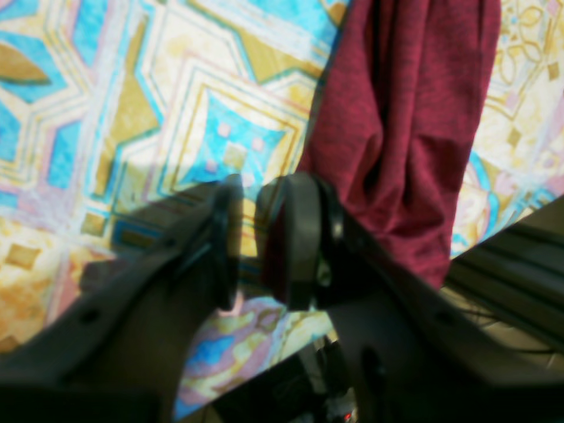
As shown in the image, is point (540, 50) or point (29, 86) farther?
point (540, 50)

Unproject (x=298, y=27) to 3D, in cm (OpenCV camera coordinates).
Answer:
(0.5, -6.2, 10.8)

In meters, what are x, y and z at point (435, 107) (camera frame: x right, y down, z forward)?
(0.061, -0.041, 0.128)

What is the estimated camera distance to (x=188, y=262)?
7.8 cm

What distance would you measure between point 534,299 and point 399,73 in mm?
215

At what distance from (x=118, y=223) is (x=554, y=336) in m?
0.280

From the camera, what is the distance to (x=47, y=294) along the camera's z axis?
0.104m

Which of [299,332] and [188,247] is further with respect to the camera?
[299,332]

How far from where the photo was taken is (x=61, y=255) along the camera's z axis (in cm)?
10.3

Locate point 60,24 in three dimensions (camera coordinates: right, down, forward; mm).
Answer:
(-63, -53, 89)

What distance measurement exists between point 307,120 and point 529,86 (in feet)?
0.344

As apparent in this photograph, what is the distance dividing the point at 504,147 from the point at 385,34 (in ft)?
0.255

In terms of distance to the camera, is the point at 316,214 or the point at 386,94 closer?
the point at 316,214

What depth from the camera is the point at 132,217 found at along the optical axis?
10.7 centimetres

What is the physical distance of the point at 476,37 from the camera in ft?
0.404

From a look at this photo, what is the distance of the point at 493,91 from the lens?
13.7cm

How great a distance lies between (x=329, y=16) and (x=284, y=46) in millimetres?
19

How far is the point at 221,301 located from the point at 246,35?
0.086 meters

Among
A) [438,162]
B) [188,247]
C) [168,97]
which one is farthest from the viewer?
[438,162]

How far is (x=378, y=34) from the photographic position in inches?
4.65

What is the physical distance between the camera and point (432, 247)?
0.437 feet

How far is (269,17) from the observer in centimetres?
10.5

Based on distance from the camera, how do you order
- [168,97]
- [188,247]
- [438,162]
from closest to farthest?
1. [188,247]
2. [168,97]
3. [438,162]
